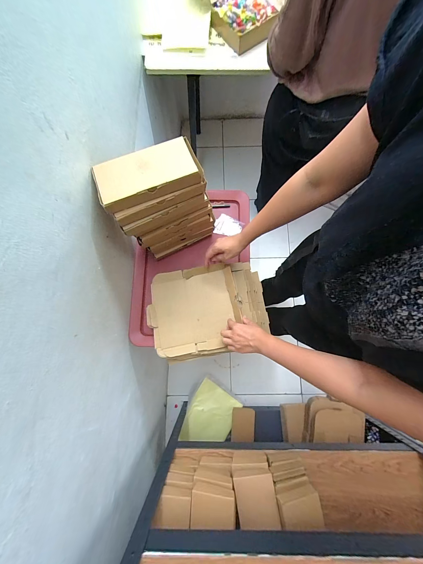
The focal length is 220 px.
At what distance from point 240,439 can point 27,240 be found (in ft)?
3.529

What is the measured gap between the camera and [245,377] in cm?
126.2

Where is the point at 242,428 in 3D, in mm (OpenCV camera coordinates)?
(140, 670, 1005)

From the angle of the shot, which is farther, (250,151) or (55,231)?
(250,151)

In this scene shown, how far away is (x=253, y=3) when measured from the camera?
661mm

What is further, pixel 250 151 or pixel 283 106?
pixel 250 151

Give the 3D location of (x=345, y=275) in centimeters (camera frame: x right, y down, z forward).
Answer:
(19.0, -0.9, 31.1)

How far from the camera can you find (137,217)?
474mm

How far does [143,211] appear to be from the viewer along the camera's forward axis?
0.466 m

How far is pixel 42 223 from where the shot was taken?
32.8cm

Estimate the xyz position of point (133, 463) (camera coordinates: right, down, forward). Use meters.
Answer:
(-0.255, 0.592, 0.717)

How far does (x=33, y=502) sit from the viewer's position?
0.314 m

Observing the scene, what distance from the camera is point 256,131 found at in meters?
1.444

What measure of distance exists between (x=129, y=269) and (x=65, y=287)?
28.5 cm

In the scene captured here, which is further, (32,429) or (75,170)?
(75,170)

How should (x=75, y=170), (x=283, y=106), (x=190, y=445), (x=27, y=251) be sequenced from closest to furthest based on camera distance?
(x=27, y=251), (x=75, y=170), (x=283, y=106), (x=190, y=445)

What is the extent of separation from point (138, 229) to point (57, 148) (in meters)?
0.193

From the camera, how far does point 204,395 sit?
110.1 cm

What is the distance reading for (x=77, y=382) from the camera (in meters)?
0.430

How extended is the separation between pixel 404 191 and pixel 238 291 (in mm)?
472

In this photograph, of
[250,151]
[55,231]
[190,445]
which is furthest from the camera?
[250,151]

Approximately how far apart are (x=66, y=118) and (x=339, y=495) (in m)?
1.231

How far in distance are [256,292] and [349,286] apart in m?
0.341
